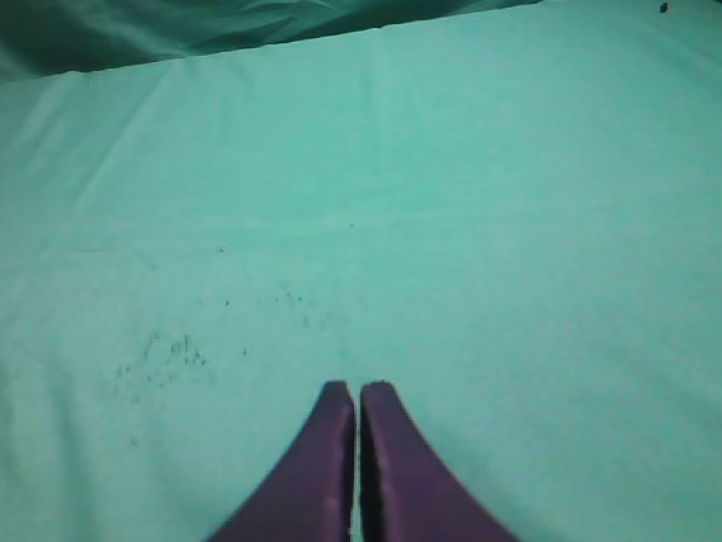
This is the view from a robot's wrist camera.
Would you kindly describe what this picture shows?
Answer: The picture shows a dark two-fingered gripper above a spread-out green fabric that bears creases and scattered dark marks.
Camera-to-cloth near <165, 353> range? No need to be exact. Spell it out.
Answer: thirty-four centimetres
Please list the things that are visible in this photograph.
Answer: A green cloth with dark specks and a pair of dark gripper fingers are visible.
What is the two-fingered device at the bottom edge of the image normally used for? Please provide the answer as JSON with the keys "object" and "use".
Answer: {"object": "gripper", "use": "grasping and holding objects"}
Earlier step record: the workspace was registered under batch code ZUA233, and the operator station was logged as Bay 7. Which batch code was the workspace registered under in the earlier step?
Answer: Batch code ZUA233.
